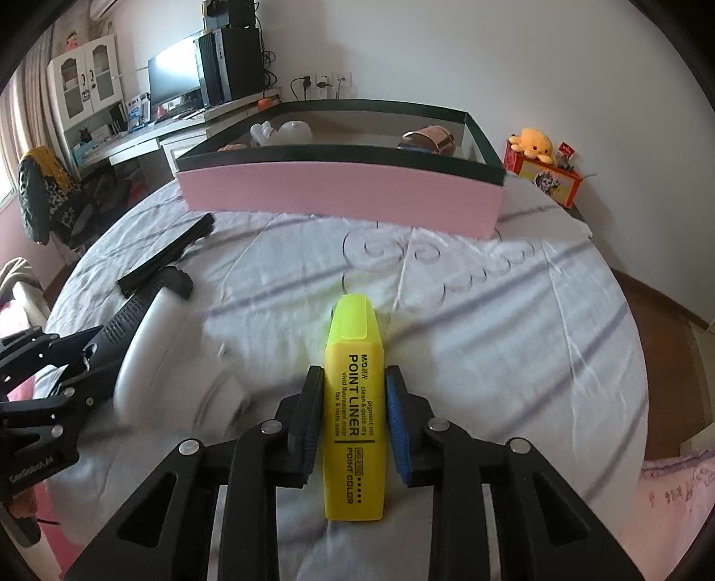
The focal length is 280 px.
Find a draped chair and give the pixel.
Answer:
(47, 199)

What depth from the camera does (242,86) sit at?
831 millimetres

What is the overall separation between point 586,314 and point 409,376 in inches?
5.30

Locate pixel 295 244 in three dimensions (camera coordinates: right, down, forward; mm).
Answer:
(-39, -42, 184)

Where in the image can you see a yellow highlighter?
(355, 411)

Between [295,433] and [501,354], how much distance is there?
105mm

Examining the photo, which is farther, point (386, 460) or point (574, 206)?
point (574, 206)

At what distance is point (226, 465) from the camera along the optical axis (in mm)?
64

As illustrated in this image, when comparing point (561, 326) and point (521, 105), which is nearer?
point (561, 326)

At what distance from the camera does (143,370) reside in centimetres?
7.9

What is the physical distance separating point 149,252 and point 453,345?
245 millimetres

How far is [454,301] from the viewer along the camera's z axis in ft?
0.481

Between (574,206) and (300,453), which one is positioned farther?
(574,206)

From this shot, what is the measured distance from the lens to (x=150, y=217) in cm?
23.0

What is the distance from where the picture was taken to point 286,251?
18.0 centimetres

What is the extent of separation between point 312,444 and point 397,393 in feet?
0.117

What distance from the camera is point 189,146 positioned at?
801mm

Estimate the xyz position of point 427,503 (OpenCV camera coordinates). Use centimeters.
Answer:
(2.9, 7.5, 8.3)

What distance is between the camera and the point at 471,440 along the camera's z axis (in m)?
0.069
